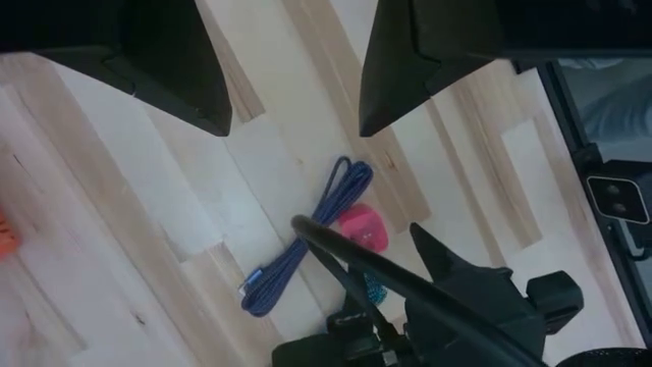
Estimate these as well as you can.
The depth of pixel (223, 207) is 28.8 centimeters.
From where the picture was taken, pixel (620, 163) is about 28.3 centimeters away.
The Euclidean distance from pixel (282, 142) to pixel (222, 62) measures 8.1 centimeters.
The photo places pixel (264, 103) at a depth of 27.9 centimeters.
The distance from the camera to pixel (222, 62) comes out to 27.1 centimeters.
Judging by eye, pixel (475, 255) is 31.5 centimeters from the camera.
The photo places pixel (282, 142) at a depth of 28.5 centimeters.
